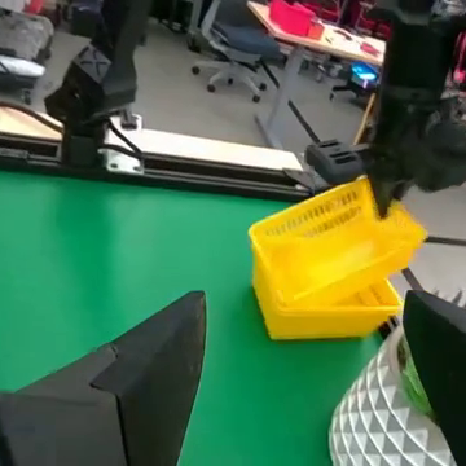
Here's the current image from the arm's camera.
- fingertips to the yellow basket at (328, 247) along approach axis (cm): 35
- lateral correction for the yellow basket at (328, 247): right
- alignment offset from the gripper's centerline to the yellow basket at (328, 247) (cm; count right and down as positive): (6, 13)
